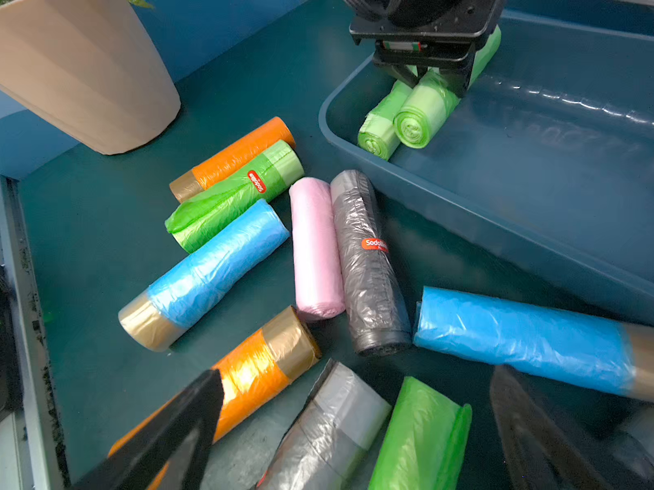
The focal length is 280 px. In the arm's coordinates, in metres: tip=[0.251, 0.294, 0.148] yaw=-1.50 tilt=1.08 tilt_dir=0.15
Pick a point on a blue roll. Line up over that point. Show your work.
Blue roll: at (525, 338)
Going straight down, the gripper lands at: (376, 415)
Offset right in the image ≈ 0.100 m
Offset up in the image ≈ 0.039 m
Image right, in the arm's axes = (cos(yaw), sin(yaw)) = (cos(-1.50), sin(-1.50)) = (0.071, -0.997)
Image up, in the arm's axes = (-sin(yaw), cos(yaw)) = (0.997, 0.071)
Move = offset right × image right + offset up × image up = 0.100 × (0.071, -0.997) + 0.039 × (0.997, 0.071) = (0.046, -0.097) m
Target = tip + move = (0.251, 0.294) + (0.046, -0.097) = (0.297, 0.197) m
Distance to move = √(0.046² + (-0.097)²) = 0.107 m
Lined up already (within 0.02 m)? 0.107 ≥ 0.02, so no
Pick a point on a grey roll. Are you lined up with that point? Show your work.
Grey roll: at (330, 432)
Going straight down, the gripper lands at: (376, 415)
Offset right in the image ≈ -0.028 m
Offset up in the image ≈ -0.008 m
Image right, in the arm's axes = (cos(yaw), sin(yaw)) = (cos(-1.50), sin(-1.50)) = (0.071, -0.997)
Image up, in the arm's axes = (-sin(yaw), cos(yaw)) = (0.997, 0.071)
Move = offset right × image right + offset up × image up = -0.028 × (0.071, -0.997) + (-0.008) × (0.997, 0.071) = (-0.010, 0.027) m
Target = tip + move = (0.251, 0.294) + (-0.010, 0.027) = (0.241, 0.321) m
Distance to move = √((-0.010)² + 0.027²) = 0.029 m
Lined up (within 0.02 m)? 0.029 ≥ 0.02, so no
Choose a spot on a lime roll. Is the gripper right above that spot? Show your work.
Lime roll: at (420, 432)
Going straight down, the gripper lands at: (376, 415)
Offset right in the image ≈ 0.026 m
Offset up in the image ≈ -0.008 m
Image right, in the arm's axes = (cos(yaw), sin(yaw)) = (cos(-1.50), sin(-1.50)) = (0.071, -0.997)
Image up, in the arm's axes = (-sin(yaw), cos(yaw)) = (0.997, 0.071)
Move = offset right × image right + offset up × image up = 0.026 × (0.071, -0.997) + (-0.008) × (0.997, 0.071) = (-0.006, -0.026) m
Target = tip + move = (0.251, 0.294) + (-0.006, -0.026) = (0.245, 0.268) m
Distance to move = √((-0.006)² + (-0.026)²) = 0.027 m
Lined up (within 0.02 m)? 0.027 ≥ 0.02, so no
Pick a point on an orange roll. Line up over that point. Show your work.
Orange roll: at (258, 369)
Going straight down, the gripper lands at: (376, 415)
Offset right in the image ≈ -0.083 m
Offset up in the image ≈ 0.026 m
Image right, in the arm's axes = (cos(yaw), sin(yaw)) = (cos(-1.50), sin(-1.50)) = (0.071, -0.997)
Image up, in the arm's axes = (-sin(yaw), cos(yaw)) = (0.997, 0.071)
Move = offset right × image right + offset up × image up = -0.083 × (0.071, -0.997) + 0.026 × (0.997, 0.071) = (0.020, 0.085) m
Target = tip + move = (0.251, 0.294) + (0.020, 0.085) = (0.271, 0.379) m
Distance to move = √(0.020² + 0.085²) = 0.087 m
Lined up already (within 0.02 m)? 0.087 ≥ 0.02, so no
